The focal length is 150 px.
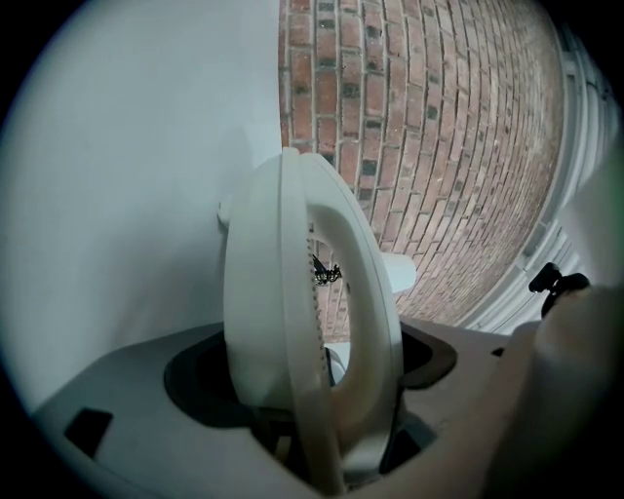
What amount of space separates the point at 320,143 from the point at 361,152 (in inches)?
4.17

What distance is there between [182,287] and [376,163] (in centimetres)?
44.2

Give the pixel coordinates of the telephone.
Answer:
(302,341)

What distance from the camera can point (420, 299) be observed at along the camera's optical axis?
2.514ft

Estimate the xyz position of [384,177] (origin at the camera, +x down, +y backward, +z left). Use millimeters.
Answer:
(-194, -365, -198)

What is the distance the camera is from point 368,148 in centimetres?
32.0

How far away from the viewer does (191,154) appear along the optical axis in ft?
0.226

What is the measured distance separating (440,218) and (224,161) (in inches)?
25.04

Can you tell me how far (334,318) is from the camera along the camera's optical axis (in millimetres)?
846

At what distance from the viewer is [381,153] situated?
32.6 cm

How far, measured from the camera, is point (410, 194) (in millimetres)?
391

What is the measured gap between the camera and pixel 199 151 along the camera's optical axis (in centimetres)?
7.5

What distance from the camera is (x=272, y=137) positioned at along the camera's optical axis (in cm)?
23.8

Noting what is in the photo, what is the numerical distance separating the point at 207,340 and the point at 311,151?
1.291 ft

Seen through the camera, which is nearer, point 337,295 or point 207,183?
point 207,183

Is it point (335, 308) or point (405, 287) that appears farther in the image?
point (335, 308)

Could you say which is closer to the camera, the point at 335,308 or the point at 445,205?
the point at 445,205

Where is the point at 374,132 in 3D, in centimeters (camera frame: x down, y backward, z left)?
(-28.6, -29.4, -15.2)
